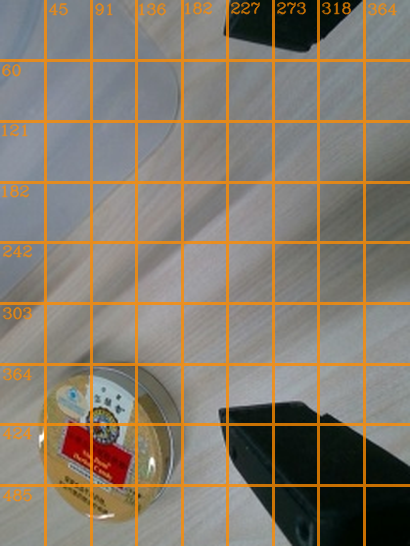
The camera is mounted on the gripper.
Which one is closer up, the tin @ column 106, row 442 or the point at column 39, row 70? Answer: the tin @ column 106, row 442
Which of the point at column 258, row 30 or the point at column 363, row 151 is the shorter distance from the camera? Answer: the point at column 258, row 30
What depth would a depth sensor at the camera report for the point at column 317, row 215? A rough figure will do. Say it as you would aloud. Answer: sixteen centimetres
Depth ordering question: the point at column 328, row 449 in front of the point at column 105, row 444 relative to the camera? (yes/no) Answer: yes
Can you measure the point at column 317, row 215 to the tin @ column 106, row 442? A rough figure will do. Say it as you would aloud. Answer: fourteen centimetres
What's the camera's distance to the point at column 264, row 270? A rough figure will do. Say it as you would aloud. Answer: seventeen centimetres
